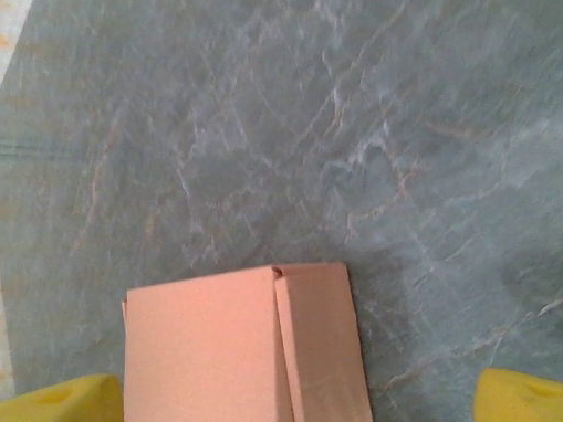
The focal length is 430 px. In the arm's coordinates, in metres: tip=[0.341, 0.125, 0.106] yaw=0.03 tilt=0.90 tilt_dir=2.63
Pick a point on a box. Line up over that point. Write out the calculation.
Box: pixel (212, 387)
Going straight down, the gripper lands at: (480, 319)
Gap right in the image ≈ -0.095 m
Gap up in the image ≈ -0.039 m
Image right, in the arm's axes = (cos(yaw), sin(yaw)) = (cos(0.03), sin(0.03)) = (1.000, 0.030)
Image up, in the arm's axes = (-sin(yaw), cos(yaw)) = (-0.030, 1.000)
Move = gap right × image right + gap up × image up = -0.095 × (1.000, 0.030) + (-0.039) × (-0.030, 1.000) = (-0.094, -0.042) m
Target = tip + move = (0.341, 0.125) + (-0.094, -0.042) = (0.247, 0.083) m
Distance to move = √((-0.094)² + (-0.042)²) = 0.103 m
Already lined up (within 0.02 m)? 0.103 ≥ 0.02, so no
